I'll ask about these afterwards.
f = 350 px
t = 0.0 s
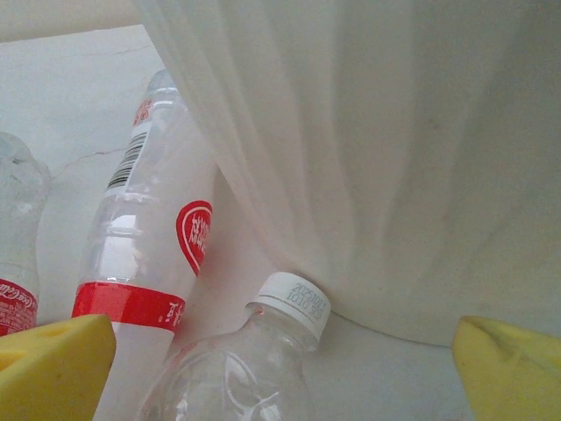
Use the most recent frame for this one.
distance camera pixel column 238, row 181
About 113 mm.
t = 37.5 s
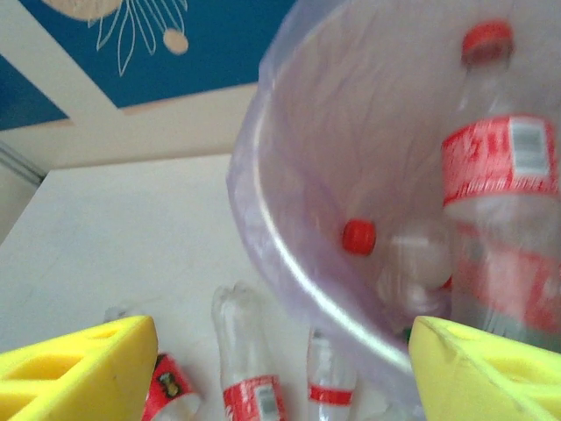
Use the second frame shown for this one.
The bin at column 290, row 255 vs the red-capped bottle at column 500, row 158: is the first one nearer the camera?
Yes.
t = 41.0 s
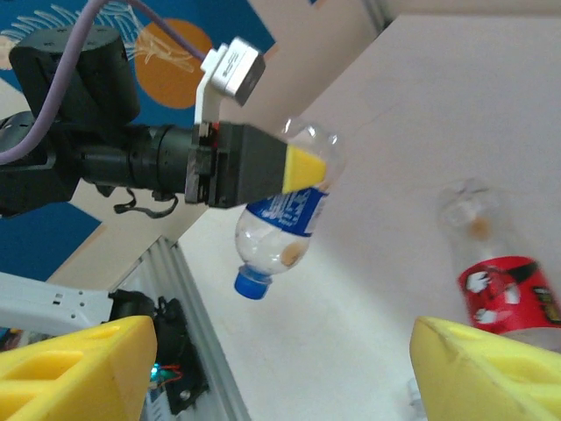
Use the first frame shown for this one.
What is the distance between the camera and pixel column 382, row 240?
About 85 mm.
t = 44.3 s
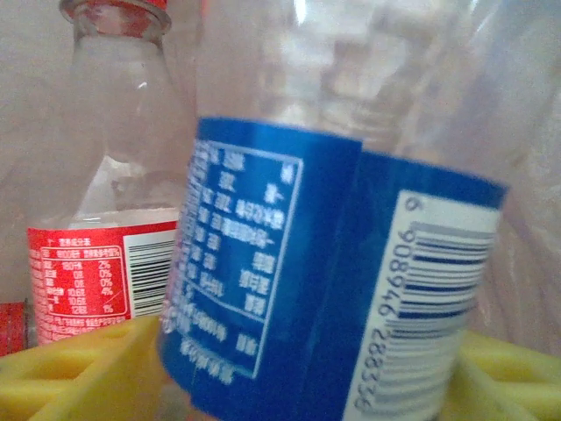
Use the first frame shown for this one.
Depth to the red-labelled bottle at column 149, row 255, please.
About 144 mm.
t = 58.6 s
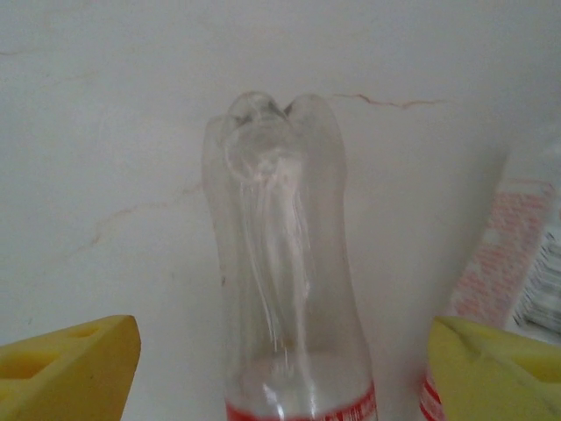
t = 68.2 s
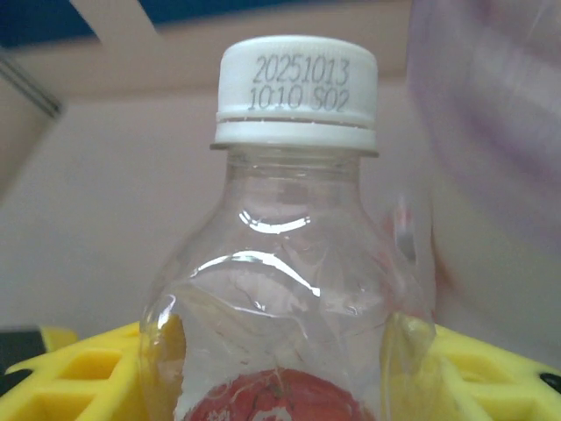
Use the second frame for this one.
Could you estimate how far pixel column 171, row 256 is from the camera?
About 549 mm.
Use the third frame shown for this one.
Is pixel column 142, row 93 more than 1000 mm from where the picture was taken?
No.
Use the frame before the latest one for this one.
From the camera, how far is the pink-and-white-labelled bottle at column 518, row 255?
About 139 mm.
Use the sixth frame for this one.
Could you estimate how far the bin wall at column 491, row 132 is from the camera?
About 138 mm.
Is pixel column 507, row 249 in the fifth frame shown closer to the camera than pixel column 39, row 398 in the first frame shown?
No.
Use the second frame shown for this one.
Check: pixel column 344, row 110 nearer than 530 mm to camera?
Yes.
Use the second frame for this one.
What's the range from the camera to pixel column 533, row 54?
About 243 mm.
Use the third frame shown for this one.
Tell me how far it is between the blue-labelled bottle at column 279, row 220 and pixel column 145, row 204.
About 568 mm.
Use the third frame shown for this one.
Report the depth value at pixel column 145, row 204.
About 758 mm.
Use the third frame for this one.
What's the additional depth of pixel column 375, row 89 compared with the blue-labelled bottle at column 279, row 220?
About 382 mm.
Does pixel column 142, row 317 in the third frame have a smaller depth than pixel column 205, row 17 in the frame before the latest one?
Yes.
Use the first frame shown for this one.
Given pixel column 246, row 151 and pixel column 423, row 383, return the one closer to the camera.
Pixel column 246, row 151.
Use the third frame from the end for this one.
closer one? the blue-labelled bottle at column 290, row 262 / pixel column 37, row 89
The blue-labelled bottle at column 290, row 262.
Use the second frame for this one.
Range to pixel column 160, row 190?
About 646 mm.
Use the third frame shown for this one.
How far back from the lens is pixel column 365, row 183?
About 538 mm.
